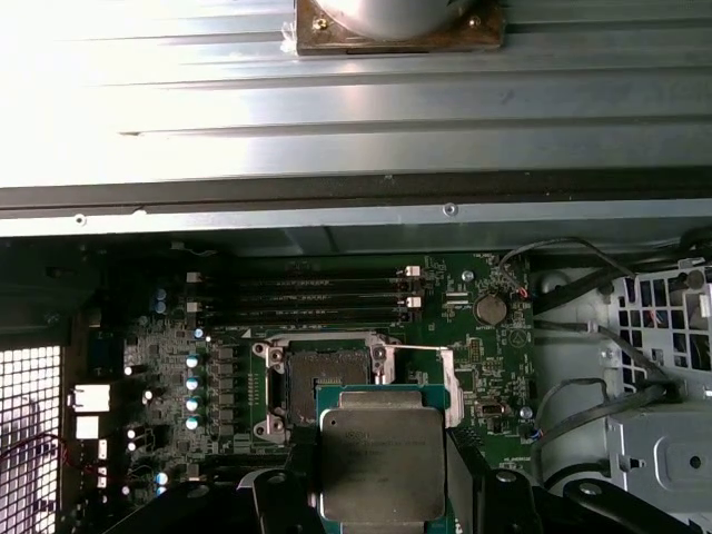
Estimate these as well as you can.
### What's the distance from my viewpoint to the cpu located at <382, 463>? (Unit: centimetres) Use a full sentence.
The camera is separated from the cpu located at <382, 463> by 15.1 centimetres.

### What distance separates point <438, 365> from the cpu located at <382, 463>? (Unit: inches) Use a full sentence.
The distance from point <438, 365> to the cpu located at <382, 463> is 6.3 inches.

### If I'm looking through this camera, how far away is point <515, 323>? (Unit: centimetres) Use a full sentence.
The distance between the lens and point <515, 323> is 30.5 centimetres.

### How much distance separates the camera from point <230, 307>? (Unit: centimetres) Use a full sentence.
Point <230, 307> sits 30.9 centimetres from the camera.

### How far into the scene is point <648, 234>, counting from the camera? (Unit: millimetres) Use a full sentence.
The distance from the camera to point <648, 234> is 270 millimetres.

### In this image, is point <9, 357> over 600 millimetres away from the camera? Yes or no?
no

